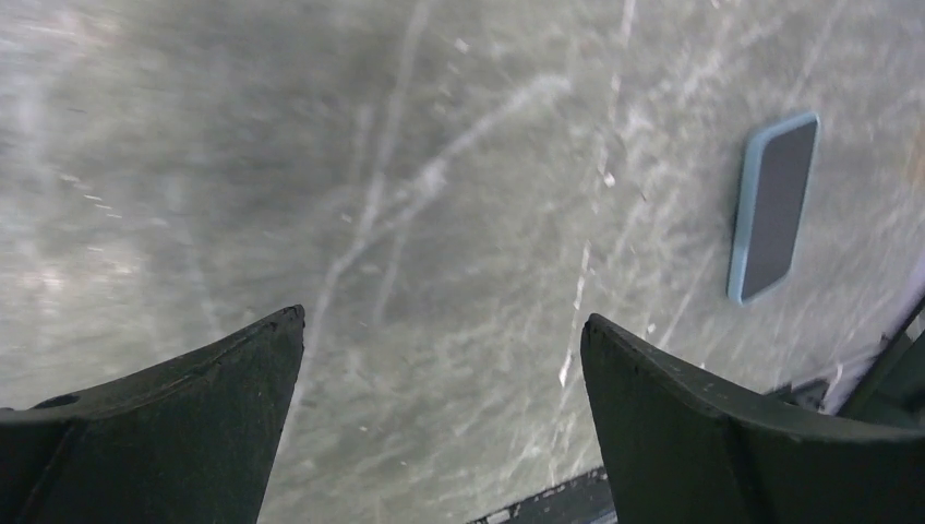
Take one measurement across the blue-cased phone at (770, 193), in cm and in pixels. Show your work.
Physical span ≈ 15.1 cm
Edge pixels: (750, 300), (785, 119)
Span in the image = √((785 - 750)² + (300 - 119)²) = 184 px
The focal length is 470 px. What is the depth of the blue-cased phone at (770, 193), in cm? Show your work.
Distance = focal length × physical span / span in the image = 470 × 15.1 / 184 = 38.6 cm
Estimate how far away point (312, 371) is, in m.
0.24
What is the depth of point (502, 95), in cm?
23.4
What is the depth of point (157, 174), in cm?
17.6
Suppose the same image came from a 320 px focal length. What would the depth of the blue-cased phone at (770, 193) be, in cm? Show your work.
Distance = focal length × physical span / span in the image = 320 × 15.1 / 184 = 26.3 cm
